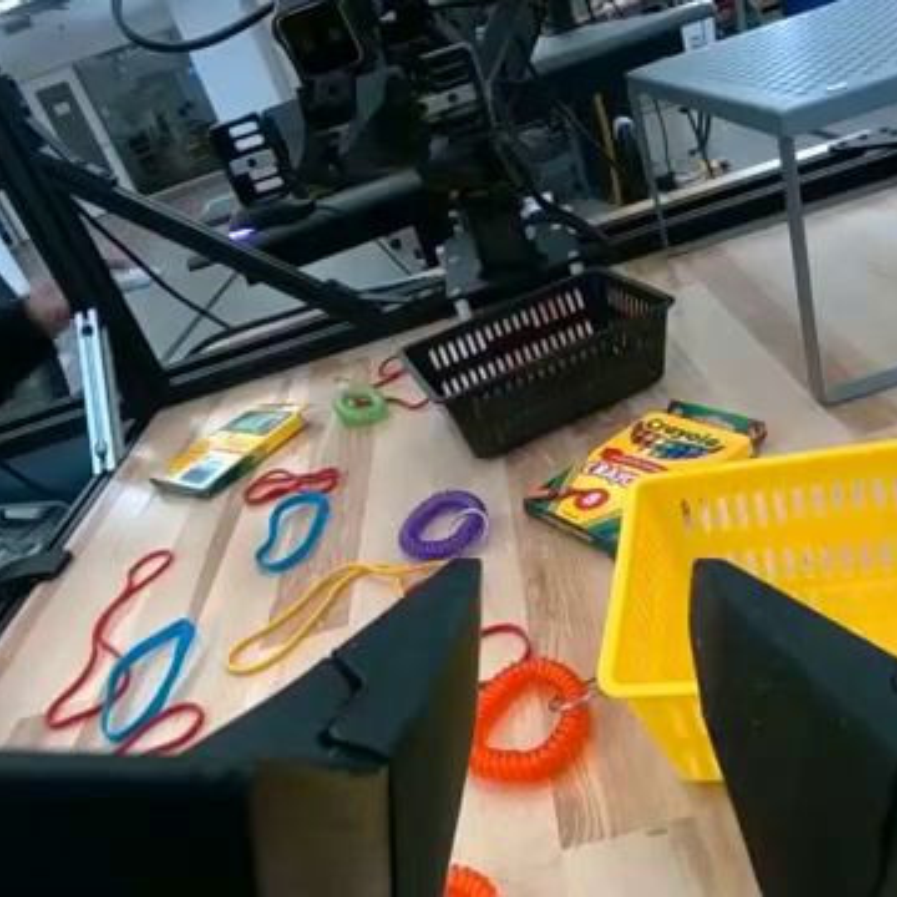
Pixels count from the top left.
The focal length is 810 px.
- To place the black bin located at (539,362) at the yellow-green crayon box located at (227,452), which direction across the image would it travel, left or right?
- Left.
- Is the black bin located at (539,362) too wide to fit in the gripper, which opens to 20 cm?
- Nope.
